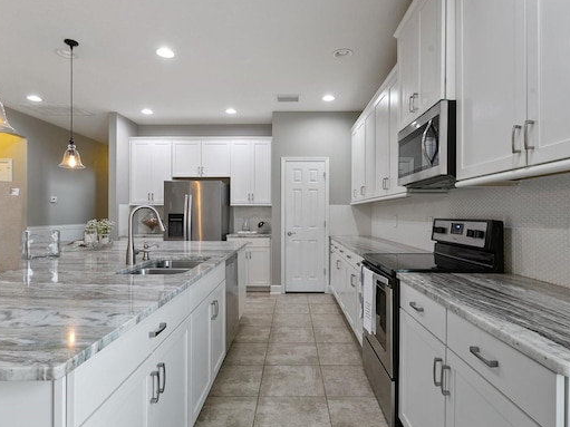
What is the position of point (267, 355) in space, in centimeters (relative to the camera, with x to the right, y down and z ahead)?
(-15, 122, 284)

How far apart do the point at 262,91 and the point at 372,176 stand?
6.04 feet

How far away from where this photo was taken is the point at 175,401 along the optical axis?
1443 millimetres

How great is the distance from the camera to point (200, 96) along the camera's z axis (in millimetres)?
4425

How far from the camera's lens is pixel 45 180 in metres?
5.88

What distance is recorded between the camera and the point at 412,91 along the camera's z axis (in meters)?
2.15

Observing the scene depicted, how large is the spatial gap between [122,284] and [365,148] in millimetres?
3110

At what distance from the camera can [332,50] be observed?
3.18 meters

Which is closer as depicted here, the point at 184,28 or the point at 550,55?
the point at 550,55

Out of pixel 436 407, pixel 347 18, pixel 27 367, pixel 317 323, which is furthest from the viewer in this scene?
pixel 317 323

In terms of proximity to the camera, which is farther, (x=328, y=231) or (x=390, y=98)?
(x=328, y=231)

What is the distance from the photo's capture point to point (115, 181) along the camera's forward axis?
17.1ft

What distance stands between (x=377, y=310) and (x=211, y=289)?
3.48ft

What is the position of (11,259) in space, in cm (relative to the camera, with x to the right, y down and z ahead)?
(-133, 22, 162)

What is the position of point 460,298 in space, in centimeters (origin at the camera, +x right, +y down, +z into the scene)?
(65, 32, 121)

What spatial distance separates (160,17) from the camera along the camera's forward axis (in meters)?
2.65

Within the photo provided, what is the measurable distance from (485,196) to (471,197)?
0.55 ft

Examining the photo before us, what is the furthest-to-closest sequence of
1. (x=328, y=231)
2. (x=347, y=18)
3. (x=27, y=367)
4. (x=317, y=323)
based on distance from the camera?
1. (x=328, y=231)
2. (x=317, y=323)
3. (x=347, y=18)
4. (x=27, y=367)

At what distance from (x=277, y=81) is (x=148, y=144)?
2780mm

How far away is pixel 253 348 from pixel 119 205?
356 centimetres

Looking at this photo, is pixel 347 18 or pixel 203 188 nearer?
pixel 347 18

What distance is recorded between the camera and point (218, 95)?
14.4 ft

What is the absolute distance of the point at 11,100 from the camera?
469 cm
